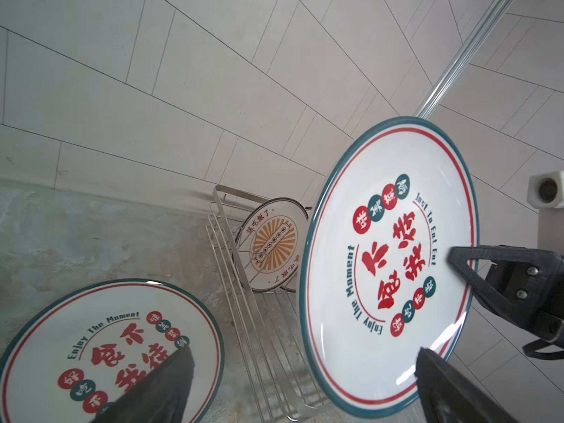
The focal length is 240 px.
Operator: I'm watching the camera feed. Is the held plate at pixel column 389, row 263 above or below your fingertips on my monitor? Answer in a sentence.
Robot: The held plate at pixel column 389, row 263 appears above the fingertips in the shot.
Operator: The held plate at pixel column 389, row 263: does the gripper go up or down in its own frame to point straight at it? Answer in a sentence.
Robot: It's down.
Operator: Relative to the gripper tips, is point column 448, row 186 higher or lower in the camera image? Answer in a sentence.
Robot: In the camera image, point column 448, row 186 appears higher than the gripper tips.
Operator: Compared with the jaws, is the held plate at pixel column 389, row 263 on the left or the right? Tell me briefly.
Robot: Right!
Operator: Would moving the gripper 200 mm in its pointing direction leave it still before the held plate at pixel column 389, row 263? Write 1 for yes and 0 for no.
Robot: 0
